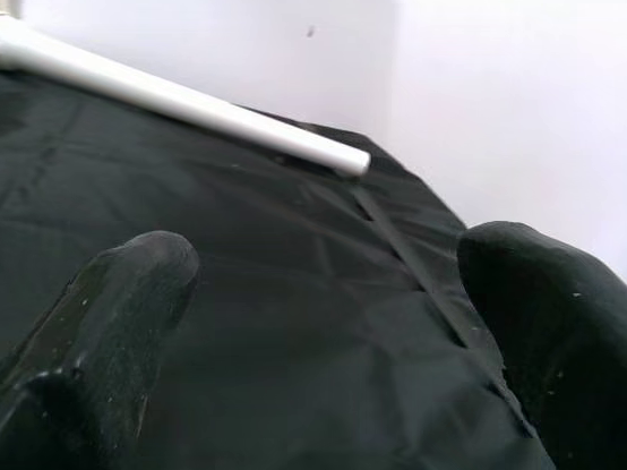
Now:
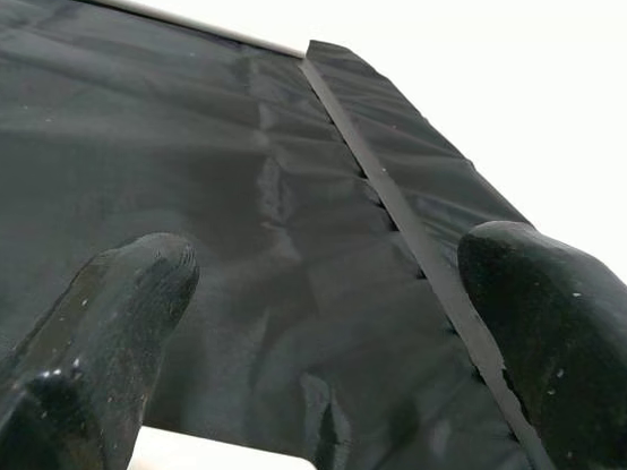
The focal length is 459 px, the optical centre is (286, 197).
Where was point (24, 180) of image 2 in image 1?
hidden
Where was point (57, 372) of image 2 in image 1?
on the gripper
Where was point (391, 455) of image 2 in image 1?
out of view
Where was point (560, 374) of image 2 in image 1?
on the gripper
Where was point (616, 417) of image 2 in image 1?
on the gripper
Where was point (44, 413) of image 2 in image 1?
on the gripper
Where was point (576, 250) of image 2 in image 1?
on the gripper
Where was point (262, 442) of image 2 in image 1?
out of view
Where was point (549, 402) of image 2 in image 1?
on the gripper
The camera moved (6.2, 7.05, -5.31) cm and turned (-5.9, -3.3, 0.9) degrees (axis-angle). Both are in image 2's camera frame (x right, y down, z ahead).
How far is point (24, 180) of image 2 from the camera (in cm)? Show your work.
Same point in image 1: hidden, so can't triangulate
Depth by eye ~ 21.6 cm
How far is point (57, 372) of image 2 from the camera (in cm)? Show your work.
Same point in image 1: it moves with the camera, so can't triangulate
Depth by eye ~ 5.5 cm
